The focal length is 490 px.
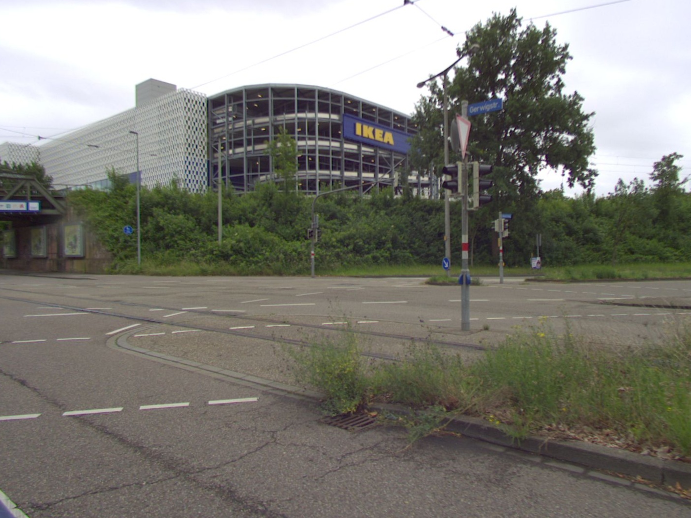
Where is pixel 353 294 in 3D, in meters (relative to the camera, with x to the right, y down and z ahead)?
(0.32, 1.28, 18.09)

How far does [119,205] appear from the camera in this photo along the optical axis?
42498mm

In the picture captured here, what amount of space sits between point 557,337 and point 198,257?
3082 cm

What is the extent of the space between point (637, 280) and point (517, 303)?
1324 cm

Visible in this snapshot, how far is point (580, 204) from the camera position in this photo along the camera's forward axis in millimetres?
52840

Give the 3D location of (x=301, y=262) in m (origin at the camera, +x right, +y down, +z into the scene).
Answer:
(-3.18, 0.24, 36.04)

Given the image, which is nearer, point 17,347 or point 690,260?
point 17,347

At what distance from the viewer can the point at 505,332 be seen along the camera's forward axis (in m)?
9.12

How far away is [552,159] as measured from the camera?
38036 millimetres

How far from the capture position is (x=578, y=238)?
4792 centimetres

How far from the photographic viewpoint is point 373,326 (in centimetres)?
993

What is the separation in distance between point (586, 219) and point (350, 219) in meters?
26.5

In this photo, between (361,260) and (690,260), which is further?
(690,260)

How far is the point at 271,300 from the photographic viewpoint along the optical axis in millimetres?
16000

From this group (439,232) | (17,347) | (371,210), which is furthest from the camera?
(371,210)

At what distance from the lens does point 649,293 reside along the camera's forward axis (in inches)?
759

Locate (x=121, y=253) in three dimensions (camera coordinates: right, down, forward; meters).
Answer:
(-17.05, -0.43, 37.88)

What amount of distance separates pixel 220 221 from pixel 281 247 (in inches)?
196

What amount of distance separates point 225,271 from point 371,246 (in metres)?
11.9

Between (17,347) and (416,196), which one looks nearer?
(17,347)

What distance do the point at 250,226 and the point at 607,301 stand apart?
31358 millimetres

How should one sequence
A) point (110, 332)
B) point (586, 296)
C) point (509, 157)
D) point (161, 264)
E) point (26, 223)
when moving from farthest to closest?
point (26, 223) → point (509, 157) → point (161, 264) → point (586, 296) → point (110, 332)

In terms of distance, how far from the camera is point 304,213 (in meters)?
44.2
